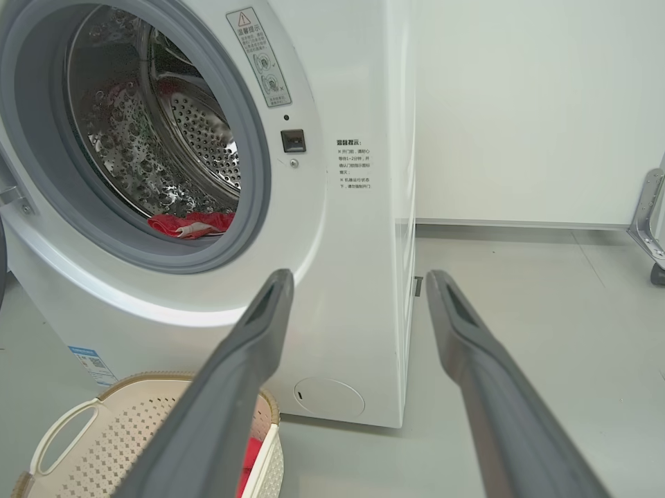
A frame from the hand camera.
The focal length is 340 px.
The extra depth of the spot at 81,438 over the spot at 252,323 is thirty-six centimetres.
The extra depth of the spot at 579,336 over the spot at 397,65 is thirty-seven centimetres.
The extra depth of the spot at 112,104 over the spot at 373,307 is twenty-five centimetres.
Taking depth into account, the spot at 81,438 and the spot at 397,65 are fifty-nine centimetres apart.
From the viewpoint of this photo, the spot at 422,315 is seventy-five centimetres away.
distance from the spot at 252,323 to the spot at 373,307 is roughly thirty-one centimetres
